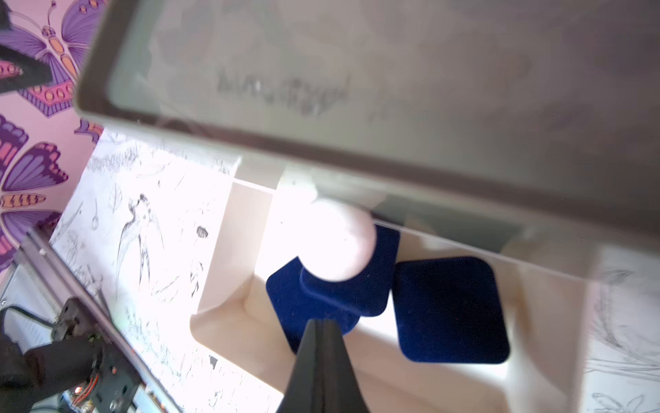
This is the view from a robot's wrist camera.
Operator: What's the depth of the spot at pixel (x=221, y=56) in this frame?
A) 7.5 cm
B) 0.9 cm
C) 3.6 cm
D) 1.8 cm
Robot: A
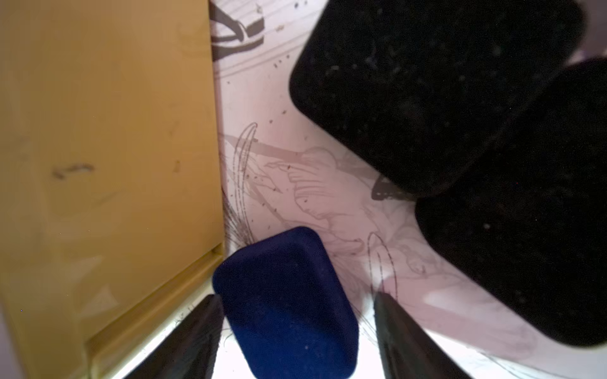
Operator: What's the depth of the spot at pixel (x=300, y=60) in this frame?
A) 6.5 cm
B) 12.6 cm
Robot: A
